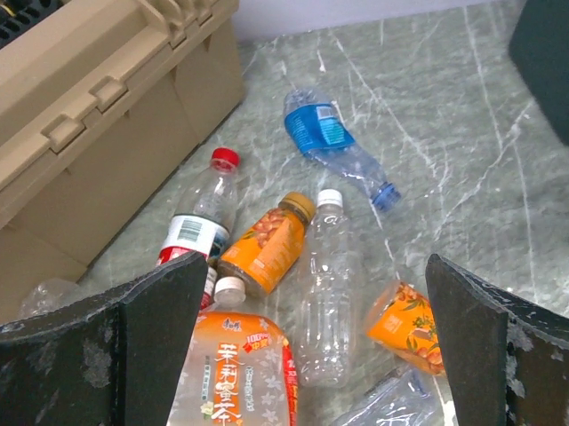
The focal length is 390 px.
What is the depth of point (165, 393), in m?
0.114
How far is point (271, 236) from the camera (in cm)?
38.8
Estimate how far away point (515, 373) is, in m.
0.078
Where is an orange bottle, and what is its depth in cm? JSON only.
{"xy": [261, 255], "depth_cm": 37.9}
